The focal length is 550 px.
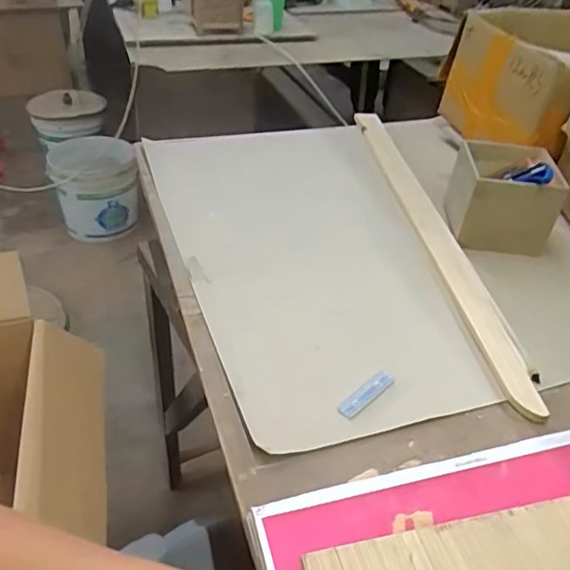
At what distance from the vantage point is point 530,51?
2.729ft

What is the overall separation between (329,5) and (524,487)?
186.7 centimetres

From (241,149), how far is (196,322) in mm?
495

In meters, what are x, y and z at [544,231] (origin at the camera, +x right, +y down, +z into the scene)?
(0.364, -0.075, 0.777)

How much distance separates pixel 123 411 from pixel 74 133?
1.061 m

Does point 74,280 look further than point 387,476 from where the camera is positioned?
Yes

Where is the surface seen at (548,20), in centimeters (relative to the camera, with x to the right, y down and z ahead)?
(49.7, -49.8, 104.2)

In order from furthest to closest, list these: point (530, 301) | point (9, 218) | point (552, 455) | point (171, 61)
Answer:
point (9, 218), point (171, 61), point (530, 301), point (552, 455)

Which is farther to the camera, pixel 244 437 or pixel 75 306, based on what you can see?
pixel 75 306

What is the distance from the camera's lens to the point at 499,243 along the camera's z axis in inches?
31.78

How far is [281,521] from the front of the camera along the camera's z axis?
0.462 meters

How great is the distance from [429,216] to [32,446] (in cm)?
67.0

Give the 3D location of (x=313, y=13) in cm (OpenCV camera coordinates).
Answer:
(9.8, -94.7, 192.8)

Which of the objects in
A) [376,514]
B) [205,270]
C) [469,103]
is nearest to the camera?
[376,514]

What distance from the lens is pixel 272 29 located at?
1665mm

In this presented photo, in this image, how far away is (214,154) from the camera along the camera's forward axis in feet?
3.433

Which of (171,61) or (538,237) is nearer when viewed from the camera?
(538,237)

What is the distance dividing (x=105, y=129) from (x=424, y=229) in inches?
63.08

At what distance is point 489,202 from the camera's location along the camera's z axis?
77.1 centimetres

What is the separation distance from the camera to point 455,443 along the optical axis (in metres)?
0.551

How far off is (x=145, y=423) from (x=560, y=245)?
3.403 feet

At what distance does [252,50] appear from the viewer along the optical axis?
1.590 meters

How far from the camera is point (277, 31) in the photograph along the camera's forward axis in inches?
64.24
